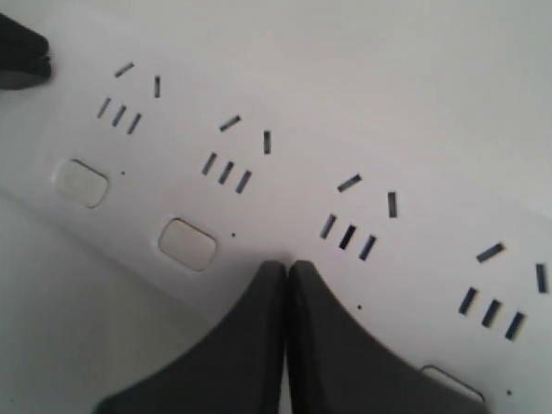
pixel (386, 376) depth value (cm): 7
camera depth of pixel (401, 93) (cm): 14
pixel (388, 286) distance from viewpoint (cm): 13
